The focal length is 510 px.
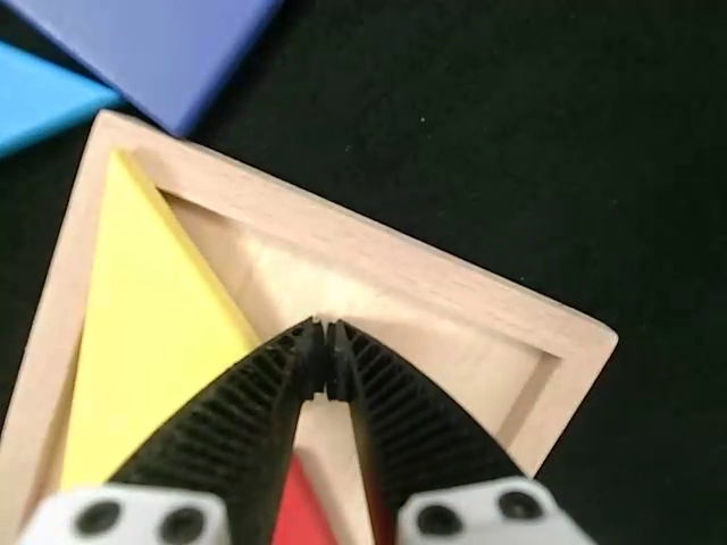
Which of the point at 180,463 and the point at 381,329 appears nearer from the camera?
the point at 180,463

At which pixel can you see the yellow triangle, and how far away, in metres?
[149, 308], 0.116 metres

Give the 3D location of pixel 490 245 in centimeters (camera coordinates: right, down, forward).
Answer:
(3.1, -0.4, 12.1)

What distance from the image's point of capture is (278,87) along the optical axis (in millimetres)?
110

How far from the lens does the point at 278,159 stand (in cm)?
11.6

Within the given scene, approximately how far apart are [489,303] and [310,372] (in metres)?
0.045

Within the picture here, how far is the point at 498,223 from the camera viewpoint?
119 millimetres

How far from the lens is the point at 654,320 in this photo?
0.129 meters

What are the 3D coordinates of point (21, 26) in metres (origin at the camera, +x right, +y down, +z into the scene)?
(-0.070, -0.050, 0.107)

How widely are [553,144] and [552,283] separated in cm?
3.3

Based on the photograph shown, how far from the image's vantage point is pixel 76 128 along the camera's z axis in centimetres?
11.4

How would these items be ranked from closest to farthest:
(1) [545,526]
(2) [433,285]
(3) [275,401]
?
(1) [545,526]
(3) [275,401]
(2) [433,285]

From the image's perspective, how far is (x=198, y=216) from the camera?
0.120 meters

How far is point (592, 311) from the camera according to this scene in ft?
0.418

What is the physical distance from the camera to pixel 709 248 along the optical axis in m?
0.125

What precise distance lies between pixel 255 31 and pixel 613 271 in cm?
9.8

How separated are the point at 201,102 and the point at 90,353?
0.204ft
